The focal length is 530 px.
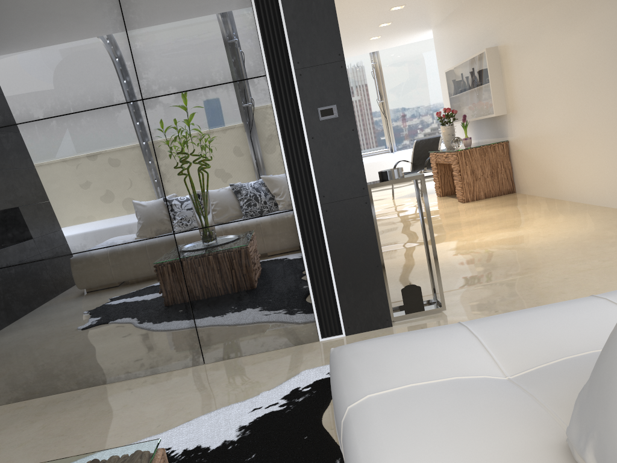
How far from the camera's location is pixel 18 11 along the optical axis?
2.91 meters

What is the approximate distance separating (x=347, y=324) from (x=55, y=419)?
169 centimetres

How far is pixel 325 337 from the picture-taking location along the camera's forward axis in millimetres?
3244

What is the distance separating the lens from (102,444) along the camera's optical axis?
2.47m

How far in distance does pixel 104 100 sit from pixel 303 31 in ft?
3.87

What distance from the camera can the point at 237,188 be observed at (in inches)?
122

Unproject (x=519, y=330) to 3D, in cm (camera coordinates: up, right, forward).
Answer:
(-30, 63, 160)

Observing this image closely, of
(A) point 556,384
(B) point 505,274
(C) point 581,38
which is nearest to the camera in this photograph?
(A) point 556,384

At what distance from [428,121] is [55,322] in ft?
36.1

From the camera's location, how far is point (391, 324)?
10.6 ft

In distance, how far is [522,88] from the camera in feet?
22.3

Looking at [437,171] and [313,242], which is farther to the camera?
[437,171]

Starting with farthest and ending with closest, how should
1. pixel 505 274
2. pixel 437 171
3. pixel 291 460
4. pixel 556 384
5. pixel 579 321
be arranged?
pixel 437 171 > pixel 505 274 > pixel 291 460 > pixel 579 321 > pixel 556 384

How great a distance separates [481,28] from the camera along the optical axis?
25.2 ft

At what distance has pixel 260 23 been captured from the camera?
117 inches

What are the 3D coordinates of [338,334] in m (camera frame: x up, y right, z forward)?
(-0.62, 0.18, 3.24)

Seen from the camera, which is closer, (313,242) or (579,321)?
(579,321)

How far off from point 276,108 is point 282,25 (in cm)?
45

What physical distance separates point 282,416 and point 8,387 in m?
1.88

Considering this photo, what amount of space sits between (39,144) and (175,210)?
837 millimetres

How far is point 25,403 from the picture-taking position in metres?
3.18

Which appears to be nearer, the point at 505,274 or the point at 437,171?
the point at 505,274

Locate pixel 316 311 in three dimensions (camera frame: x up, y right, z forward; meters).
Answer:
(-0.48, 0.05, 3.21)
